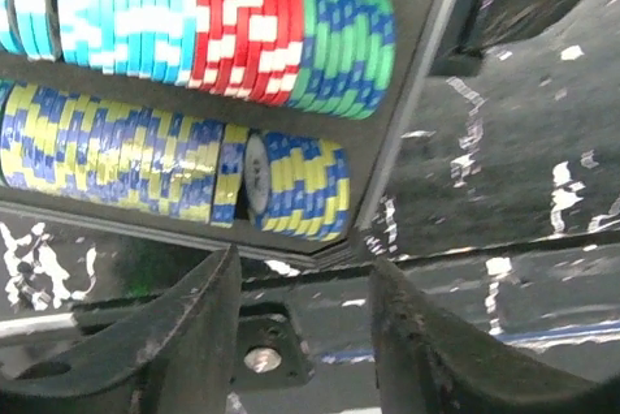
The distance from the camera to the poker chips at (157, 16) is 14.4 cm.
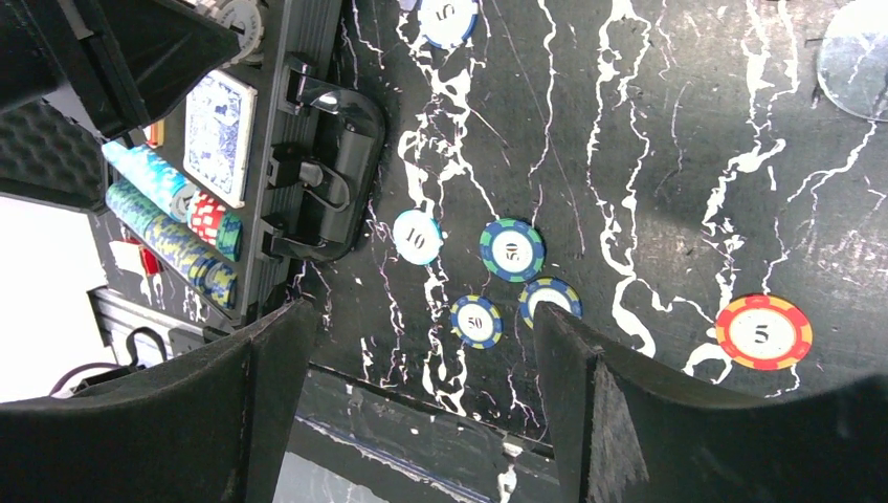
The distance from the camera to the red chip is 22.5 cm.
